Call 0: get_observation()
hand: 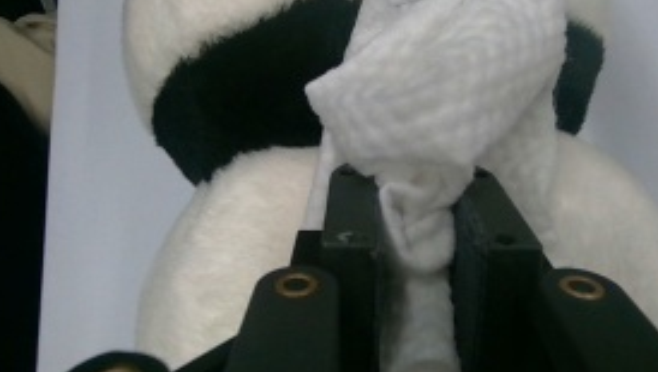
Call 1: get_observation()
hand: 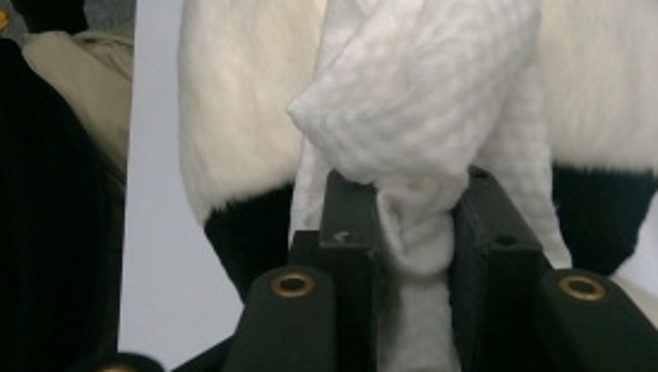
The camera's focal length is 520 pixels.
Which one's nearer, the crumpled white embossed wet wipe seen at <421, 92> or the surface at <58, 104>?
the crumpled white embossed wet wipe seen at <421, 92>

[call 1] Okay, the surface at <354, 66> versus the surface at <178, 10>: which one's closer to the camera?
the surface at <354, 66>

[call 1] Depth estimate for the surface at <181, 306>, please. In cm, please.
21.7 cm

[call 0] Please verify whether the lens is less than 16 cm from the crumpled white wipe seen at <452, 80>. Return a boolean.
true

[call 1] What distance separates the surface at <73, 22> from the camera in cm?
52.3 cm

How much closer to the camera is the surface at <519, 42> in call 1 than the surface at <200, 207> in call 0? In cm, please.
3.2 cm

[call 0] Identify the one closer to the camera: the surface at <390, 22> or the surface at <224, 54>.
the surface at <390, 22>

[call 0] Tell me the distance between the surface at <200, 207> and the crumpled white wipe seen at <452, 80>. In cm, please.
6.4 cm

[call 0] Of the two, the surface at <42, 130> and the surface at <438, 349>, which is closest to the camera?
the surface at <438, 349>

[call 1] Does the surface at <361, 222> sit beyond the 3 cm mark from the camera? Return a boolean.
true

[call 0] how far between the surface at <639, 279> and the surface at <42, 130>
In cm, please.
34.8 cm

